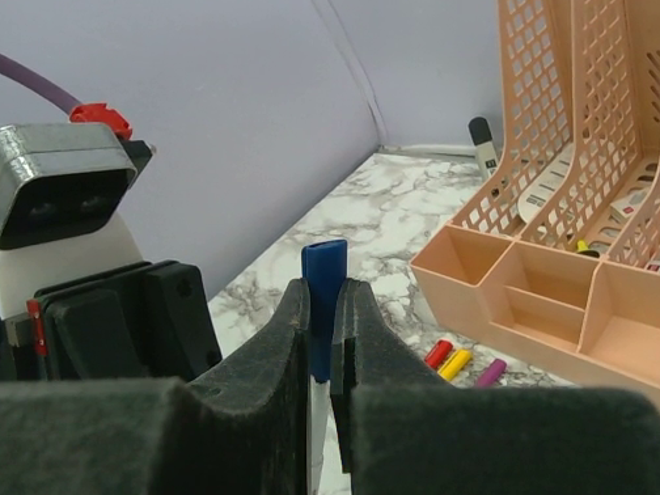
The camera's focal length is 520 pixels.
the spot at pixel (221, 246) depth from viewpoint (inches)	31.8
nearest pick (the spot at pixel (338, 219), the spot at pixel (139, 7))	spot at pixel (139, 7)
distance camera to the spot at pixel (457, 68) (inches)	28.3
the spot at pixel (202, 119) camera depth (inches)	29.4
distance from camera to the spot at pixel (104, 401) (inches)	1.4
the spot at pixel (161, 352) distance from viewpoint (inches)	8.4
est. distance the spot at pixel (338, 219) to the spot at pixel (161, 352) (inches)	23.4
